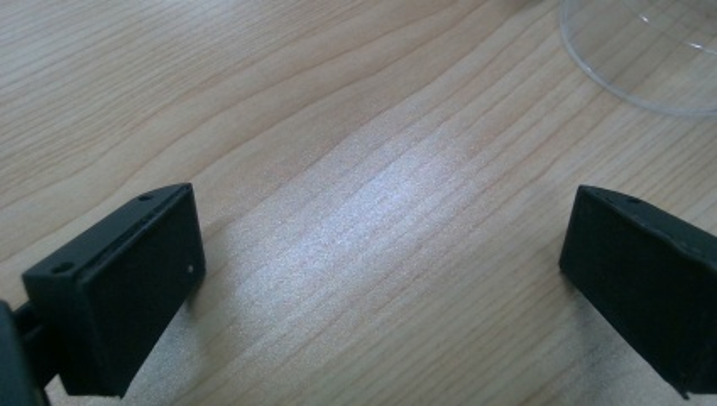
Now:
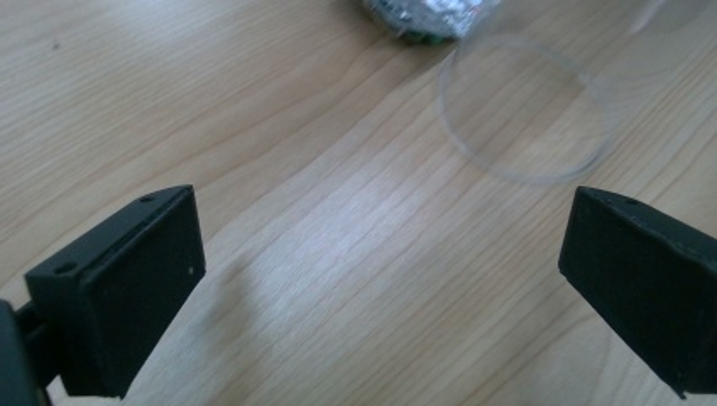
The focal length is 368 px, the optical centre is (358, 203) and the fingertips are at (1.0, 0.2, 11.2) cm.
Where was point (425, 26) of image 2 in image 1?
out of view
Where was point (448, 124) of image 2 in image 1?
[576, 52]
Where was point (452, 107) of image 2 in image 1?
[578, 36]
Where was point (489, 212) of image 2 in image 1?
[629, 143]
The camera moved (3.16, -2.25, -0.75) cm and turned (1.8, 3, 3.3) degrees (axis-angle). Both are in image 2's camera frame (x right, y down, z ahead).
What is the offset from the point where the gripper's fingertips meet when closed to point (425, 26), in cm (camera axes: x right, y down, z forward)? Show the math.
Match in image 1: out of view, so can't triangulate
Estimated depth ≈ 14.5 cm
Right of the camera = (x - centre x) * depth / focal length = (425 - 358) * 14.5 / 368 = 2.6 cm
Down from the camera = (y - centre y) * depth / focal length = (26 - 203) * 14.5 / 368 = -7.0 cm
Offset = (right, down, depth) - fingertips = (2.6, -7.0, 14.5) - (1.0, 0.2, 11.2) = (1.6, -7.2, 3.3) cm
Is that point where the fingertips would close? no
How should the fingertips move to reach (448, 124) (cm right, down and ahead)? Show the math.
Match in image 1: (576, 52)
Lens distortion: small
Corrected for the turn = (576, 52) rotated by (-1.8, -3, -3.3) degrees = (540, 58)
Parallax in x = 540 - 448 = 92 px
Pixels from centre = 540 - 358 = 182 px
Depth = (focal length * move right - pixels from centre * move ahead) / parallax = (368 * 3.16 - 182 * (-0.75)) / 92 = (1162.88 - (-136.5)) / 92 = 1299.38 / 92 = 14.1 cm
Right of the camera = (x - centre x) * depth / focal length = (448 - 358) * 14.1 / 368 = 3.4 cm
Down from the camera = (y - centre y) * depth / focal length = (124 - 203) * 14.1 / 368 = -3.0 cm
Offset = (right, down, depth) - fingertips = (3.4, -3.0, 14.1) - (1.0, 0.2, 11.2) = (2.4, -3.2, 2.9) cm
Is that point where the fingertips would close? no
